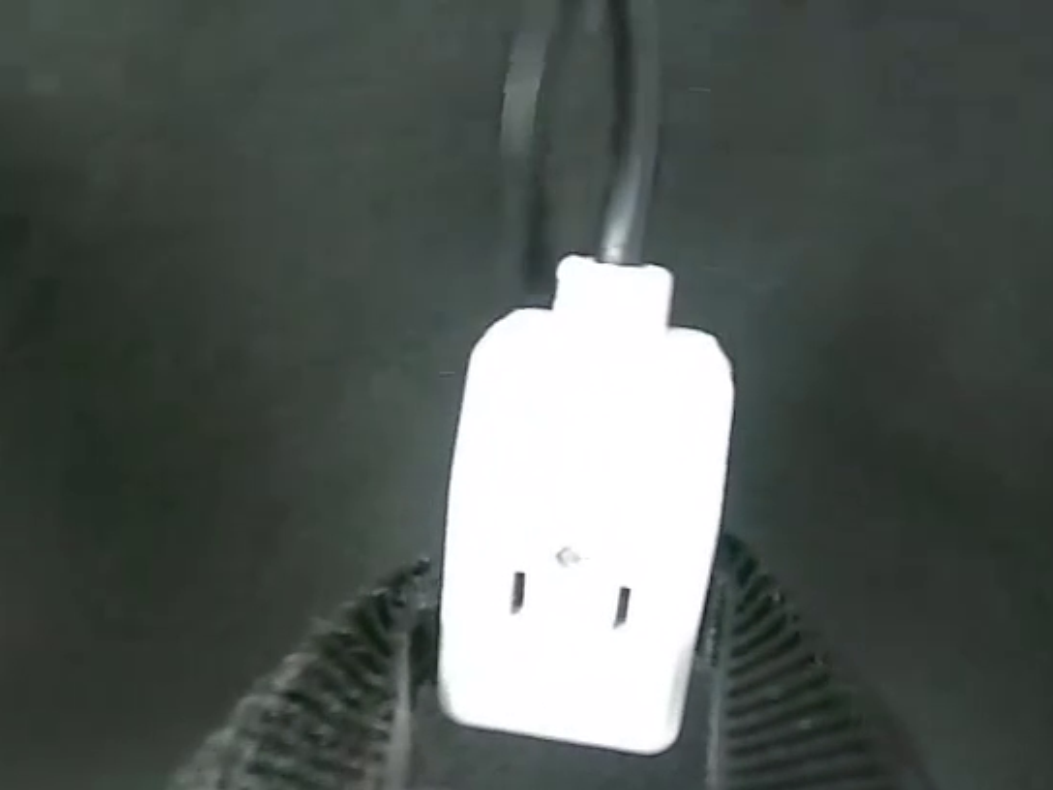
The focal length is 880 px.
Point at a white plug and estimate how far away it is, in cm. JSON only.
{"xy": [597, 407], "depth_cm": 12.0}
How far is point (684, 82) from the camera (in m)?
0.20
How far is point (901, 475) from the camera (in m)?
0.21
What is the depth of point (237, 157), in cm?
20.1
